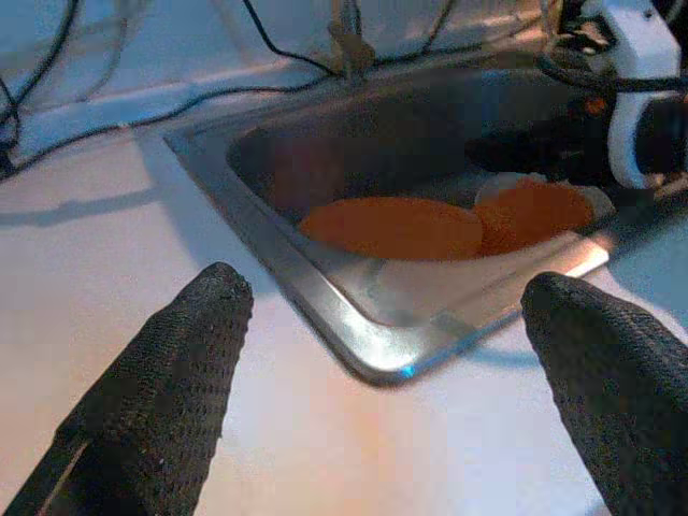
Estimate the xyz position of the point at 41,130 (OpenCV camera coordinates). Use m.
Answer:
(-0.323, -0.136, 0.452)

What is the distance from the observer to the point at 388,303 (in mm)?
211

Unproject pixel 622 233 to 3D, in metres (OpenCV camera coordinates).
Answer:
(0.151, -0.015, 0.240)

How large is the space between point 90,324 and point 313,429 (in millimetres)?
138

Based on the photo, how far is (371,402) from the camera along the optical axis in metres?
0.173

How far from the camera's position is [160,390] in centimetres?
6.1

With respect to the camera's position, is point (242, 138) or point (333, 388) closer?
point (333, 388)

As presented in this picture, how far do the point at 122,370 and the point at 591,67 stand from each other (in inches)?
11.43

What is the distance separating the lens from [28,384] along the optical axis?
19.6 cm

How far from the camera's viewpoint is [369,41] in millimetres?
589

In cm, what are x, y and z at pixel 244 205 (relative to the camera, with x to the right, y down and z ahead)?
(-7.3, -3.8, 30.6)

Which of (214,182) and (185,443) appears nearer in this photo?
(185,443)

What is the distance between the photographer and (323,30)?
57.0 centimetres

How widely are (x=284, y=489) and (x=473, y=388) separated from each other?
8.1cm

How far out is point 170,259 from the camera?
0.266 metres

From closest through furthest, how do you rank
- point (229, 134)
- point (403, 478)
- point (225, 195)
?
point (403, 478) → point (225, 195) → point (229, 134)

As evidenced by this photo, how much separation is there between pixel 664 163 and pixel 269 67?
1.495 ft

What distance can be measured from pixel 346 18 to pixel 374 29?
0.083m

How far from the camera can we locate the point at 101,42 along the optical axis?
457 mm

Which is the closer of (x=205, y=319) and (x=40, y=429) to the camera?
(x=205, y=319)

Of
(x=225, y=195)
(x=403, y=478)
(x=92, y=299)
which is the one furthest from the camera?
(x=225, y=195)

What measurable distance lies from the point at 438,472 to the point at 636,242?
17.4 cm

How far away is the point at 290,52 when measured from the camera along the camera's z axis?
0.567 metres
